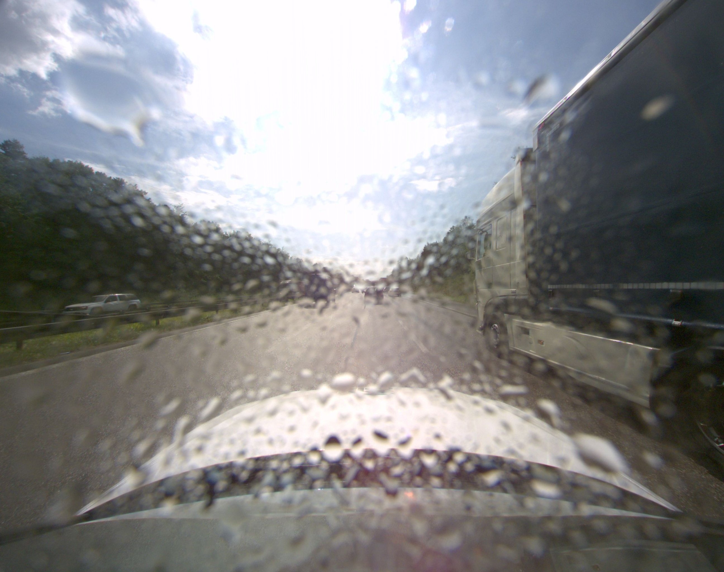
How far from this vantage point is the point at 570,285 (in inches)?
141

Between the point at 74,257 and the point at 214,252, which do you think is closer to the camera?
the point at 74,257

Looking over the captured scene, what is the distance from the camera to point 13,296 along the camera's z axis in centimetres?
2571

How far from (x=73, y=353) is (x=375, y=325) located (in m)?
8.42

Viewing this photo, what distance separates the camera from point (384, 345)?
686 cm

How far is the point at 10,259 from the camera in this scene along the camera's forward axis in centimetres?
2643

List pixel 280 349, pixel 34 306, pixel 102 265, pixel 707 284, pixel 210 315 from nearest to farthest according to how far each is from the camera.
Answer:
pixel 707 284
pixel 280 349
pixel 210 315
pixel 34 306
pixel 102 265

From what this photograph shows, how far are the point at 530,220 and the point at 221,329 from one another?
10.6 m

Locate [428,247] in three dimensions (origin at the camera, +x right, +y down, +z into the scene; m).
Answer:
(16.80, -9.96, 73.64)

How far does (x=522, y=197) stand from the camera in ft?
15.6

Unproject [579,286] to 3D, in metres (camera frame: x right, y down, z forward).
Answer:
(2.69, 0.03, 3.44)

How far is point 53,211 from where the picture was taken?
1349 inches

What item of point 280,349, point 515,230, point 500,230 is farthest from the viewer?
point 280,349

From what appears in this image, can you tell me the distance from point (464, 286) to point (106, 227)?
4798cm

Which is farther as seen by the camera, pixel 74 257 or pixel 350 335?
pixel 74 257

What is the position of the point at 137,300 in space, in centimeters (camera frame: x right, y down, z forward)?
(-1968, 137, 2324)

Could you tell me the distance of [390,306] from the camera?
67.4 ft

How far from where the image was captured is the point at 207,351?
21.4 ft

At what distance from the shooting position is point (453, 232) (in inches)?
2795

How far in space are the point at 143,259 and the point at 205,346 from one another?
147ft

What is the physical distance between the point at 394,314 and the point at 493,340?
8233 millimetres

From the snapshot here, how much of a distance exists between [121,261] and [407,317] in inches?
1700

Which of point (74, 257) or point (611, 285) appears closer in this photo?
point (611, 285)
